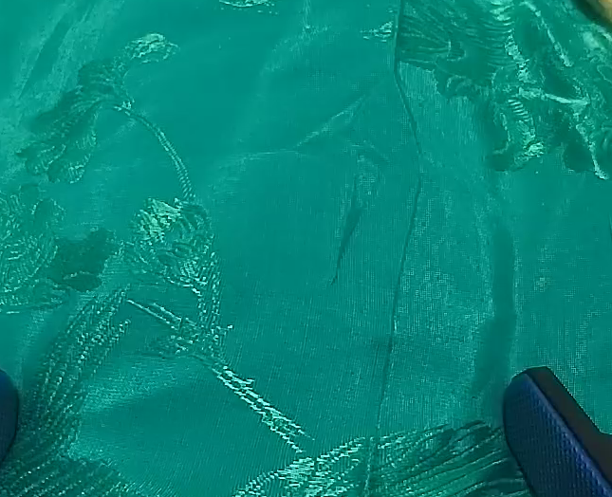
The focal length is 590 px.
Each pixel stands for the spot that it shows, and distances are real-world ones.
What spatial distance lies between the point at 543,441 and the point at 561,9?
0.496 feet

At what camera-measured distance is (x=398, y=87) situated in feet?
0.47

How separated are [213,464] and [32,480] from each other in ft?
0.10

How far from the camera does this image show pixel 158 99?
137mm

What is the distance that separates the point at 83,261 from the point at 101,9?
0.10m

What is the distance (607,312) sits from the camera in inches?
4.09

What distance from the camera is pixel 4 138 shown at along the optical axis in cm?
12.8

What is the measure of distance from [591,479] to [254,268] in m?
0.07

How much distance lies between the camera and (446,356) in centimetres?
10.1

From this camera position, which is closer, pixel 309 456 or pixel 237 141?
pixel 309 456

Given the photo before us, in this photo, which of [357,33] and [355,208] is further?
[357,33]

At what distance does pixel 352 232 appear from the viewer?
0.374 feet

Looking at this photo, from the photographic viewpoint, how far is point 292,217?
0.381ft

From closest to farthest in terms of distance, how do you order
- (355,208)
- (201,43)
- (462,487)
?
(462,487), (355,208), (201,43)

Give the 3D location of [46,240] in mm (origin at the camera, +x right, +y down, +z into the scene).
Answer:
(-53, -1, 112)

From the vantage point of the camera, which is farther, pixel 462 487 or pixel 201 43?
pixel 201 43

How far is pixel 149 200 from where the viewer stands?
0.12m

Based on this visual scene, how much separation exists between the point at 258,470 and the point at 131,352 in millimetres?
31

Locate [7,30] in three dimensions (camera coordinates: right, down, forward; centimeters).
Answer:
(-9.3, -6.7, 15.5)

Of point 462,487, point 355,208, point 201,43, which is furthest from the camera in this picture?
point 201,43

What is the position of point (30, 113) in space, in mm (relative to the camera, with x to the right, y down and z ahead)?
(-69, -34, 133)

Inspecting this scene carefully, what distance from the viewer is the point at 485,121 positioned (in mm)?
136

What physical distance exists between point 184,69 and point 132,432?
0.09 m
